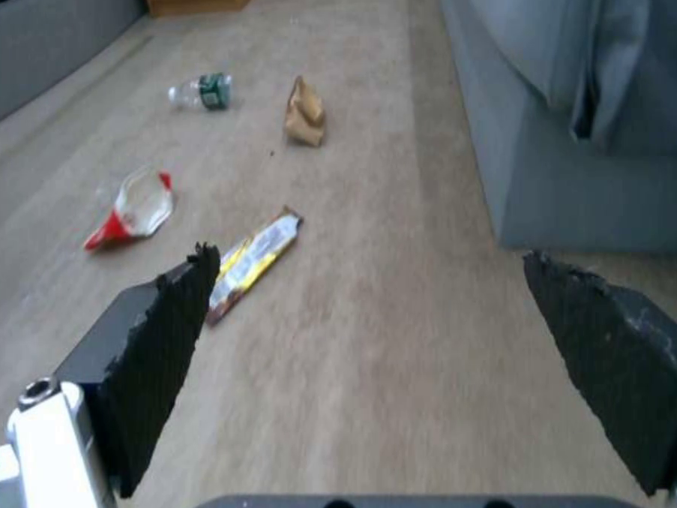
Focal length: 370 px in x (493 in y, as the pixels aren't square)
1. Depth estimate for the spot at (584, 199), please. [cm] Roughly is fine. Number only.
47
2. camera to the spot at (329, 246) distance pls
[cm] Roughly is fine. Number only.
58
3. From where this photo was taken, how far away is the spot at (256, 58) (cm)? Roughly is fine. Number only.
115
4. Distance of the spot at (329, 246) relative to the spot at (584, 199) (cm)? Roughly is fine. Number only.
35
5. how far away is the spot at (636, 169) from the camera in this shot
[cm] Roughly is fine. Number only.
43
6. what is the distance from camera to the spot at (52, 158) minus the distance to the spot at (169, 191)
[cm] Roughly is fine. Number only.
18
7. Estimate how far from the lens the spot at (211, 167) is. [cm] Roughly is fine. Number only.
76
